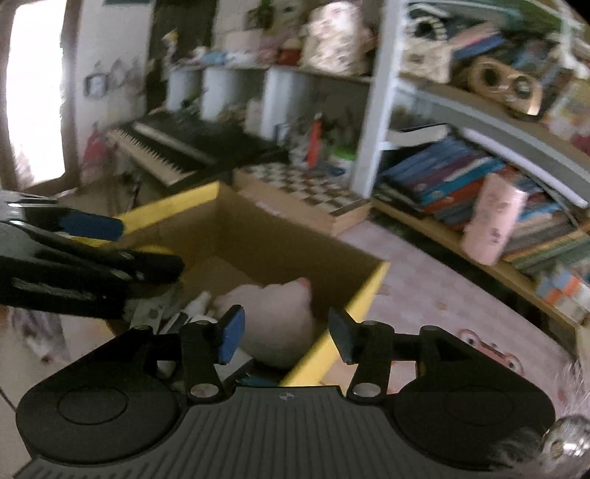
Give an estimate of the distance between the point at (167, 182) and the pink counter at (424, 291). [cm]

~58.8 centimetres

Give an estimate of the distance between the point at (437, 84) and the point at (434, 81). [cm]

~0.8 centimetres

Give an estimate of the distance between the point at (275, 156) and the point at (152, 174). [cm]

~33.8 centimetres

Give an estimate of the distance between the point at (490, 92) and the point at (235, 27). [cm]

~125.8 centimetres

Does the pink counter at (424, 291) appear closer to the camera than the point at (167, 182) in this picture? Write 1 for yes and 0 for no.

1

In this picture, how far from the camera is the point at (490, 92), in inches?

~13.1 inches

